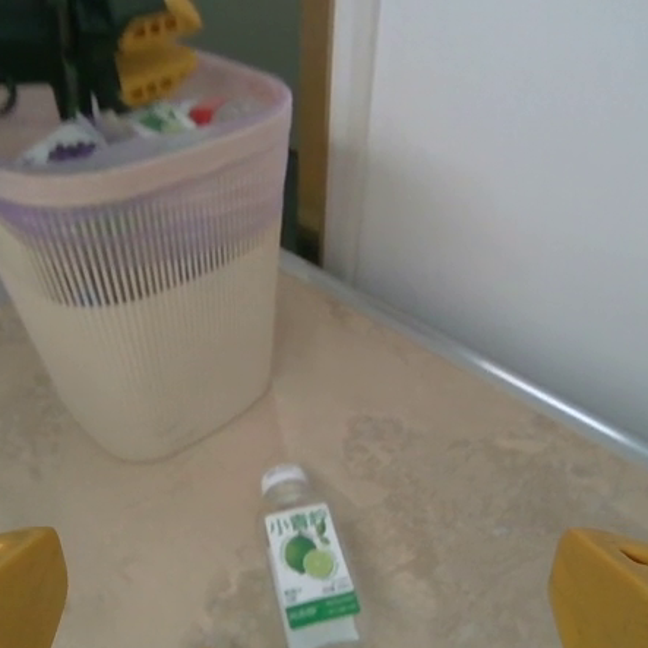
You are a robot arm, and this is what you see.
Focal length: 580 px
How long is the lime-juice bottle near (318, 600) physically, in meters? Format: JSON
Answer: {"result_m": 0.148}
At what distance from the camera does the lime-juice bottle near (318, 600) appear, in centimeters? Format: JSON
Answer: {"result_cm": 41.3}
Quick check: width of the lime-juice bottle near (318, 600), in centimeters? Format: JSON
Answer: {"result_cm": 5.5}
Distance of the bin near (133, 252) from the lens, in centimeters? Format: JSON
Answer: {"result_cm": 40.5}
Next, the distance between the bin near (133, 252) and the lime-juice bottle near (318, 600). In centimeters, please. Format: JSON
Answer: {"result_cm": 28.1}
